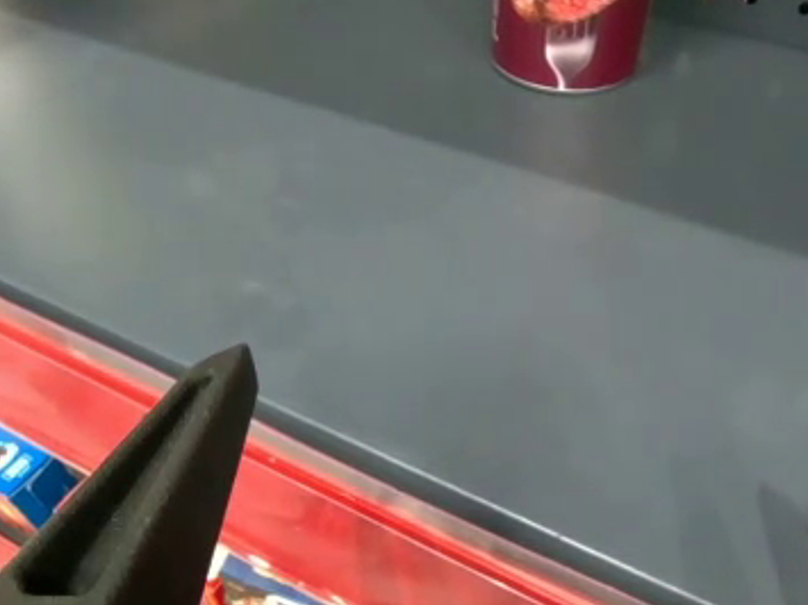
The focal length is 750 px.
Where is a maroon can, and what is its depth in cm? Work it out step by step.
Position in the image: (565, 28)
Edges: (495, 39), (640, 39)
Size in the image = 640 - 495 = 145 px
Physical size ≈ 6.2 cm
Depth = focal length · physical size / size in the image = 750 · 6.2 / 145 = 32.1 cm
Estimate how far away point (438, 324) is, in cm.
23.0
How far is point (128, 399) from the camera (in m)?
0.229
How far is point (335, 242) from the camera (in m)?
0.253
